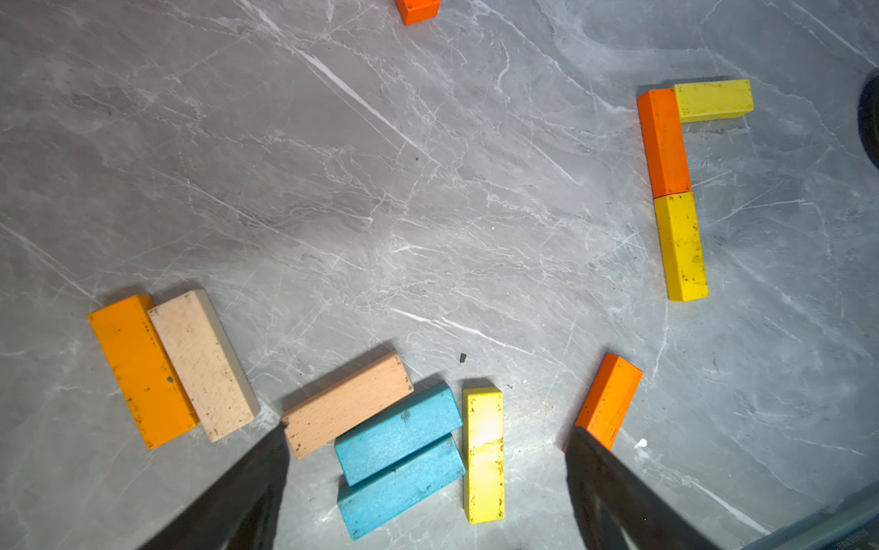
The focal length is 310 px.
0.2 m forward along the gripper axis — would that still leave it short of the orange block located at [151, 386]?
No.

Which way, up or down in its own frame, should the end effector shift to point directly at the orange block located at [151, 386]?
To aim directly at the orange block located at [151, 386], the end effector must shift, in its own frame, down.

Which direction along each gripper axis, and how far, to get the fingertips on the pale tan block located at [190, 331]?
The TCP reaches the pale tan block located at [190, 331] after a tool-frame translation of 0.153 m to the left, 0.033 m down and 0.097 m forward.

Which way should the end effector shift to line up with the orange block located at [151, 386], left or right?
The orange block located at [151, 386]? left.

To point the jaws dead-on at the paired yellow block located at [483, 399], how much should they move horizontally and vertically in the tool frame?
It's 0.041 m to the right and 0.100 m down.

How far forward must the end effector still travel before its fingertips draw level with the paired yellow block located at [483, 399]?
0.104 m along the approach axis.

